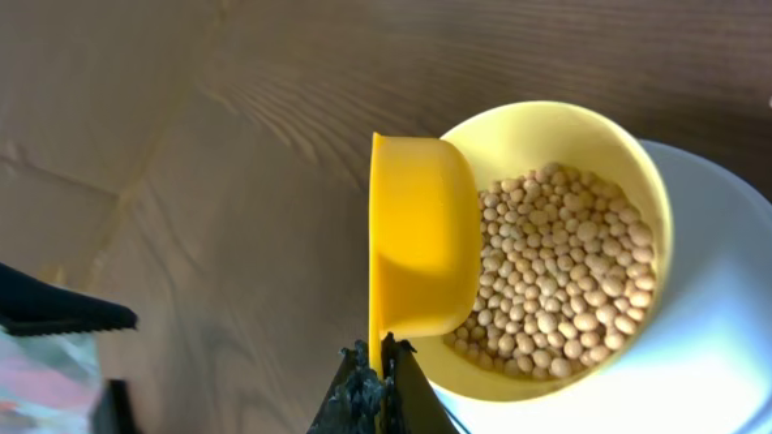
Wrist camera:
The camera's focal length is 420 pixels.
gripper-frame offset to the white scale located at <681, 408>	0.109 metres right, 0.045 metres down, 0.036 metres forward
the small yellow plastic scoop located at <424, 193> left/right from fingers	0.015 metres right
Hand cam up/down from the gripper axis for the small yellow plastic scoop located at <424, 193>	Up
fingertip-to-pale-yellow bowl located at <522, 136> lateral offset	0.066 metres right
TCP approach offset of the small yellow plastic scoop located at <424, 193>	0.035 metres
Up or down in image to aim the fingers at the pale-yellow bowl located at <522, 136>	Up
